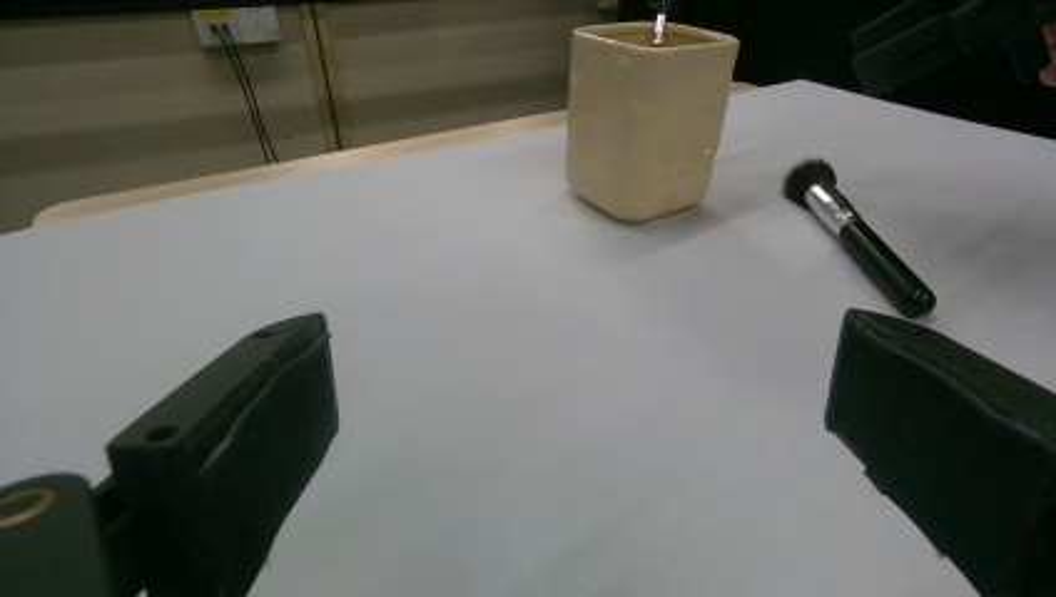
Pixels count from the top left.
<question>Find the true width of the cream square cup located at [646, 93].</question>
<answer>9.5 cm.</answer>
<question>depth from camera for the brush handle located at [890, 272]</question>
<answer>28.8 cm.</answer>
<question>Q: distance between the brush handle located at [890, 272] and the round-headed makeup brush located at [813, 192]?</question>
<answer>9.7 cm.</answer>
<question>camera to the round-headed makeup brush located at [813, 192] distance pls</question>
<answer>36.7 cm.</answer>
